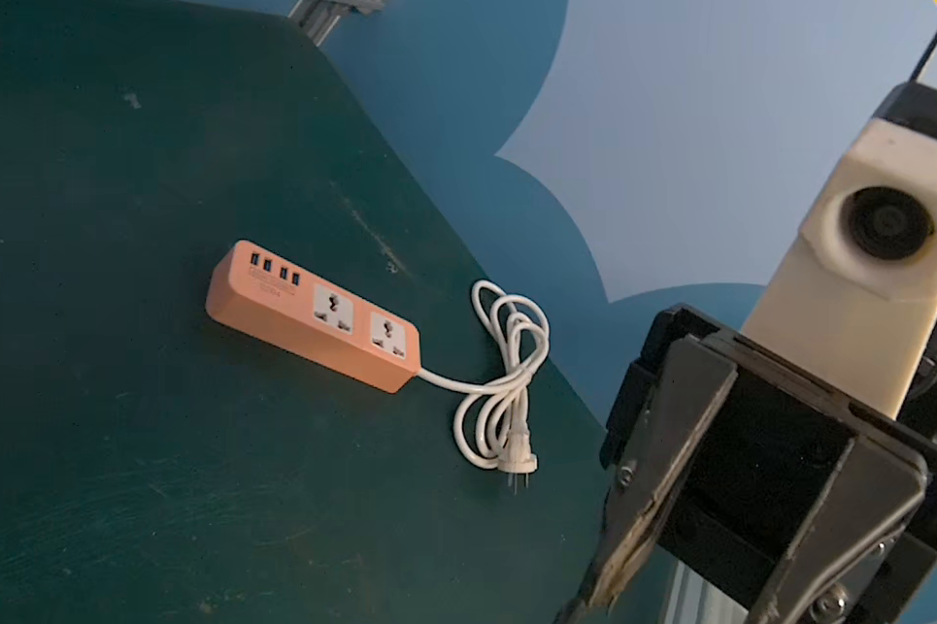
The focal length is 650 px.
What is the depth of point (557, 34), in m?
0.670
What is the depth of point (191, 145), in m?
0.496
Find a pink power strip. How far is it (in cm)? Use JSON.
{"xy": [312, 317], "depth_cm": 44.6}
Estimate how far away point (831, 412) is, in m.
0.184
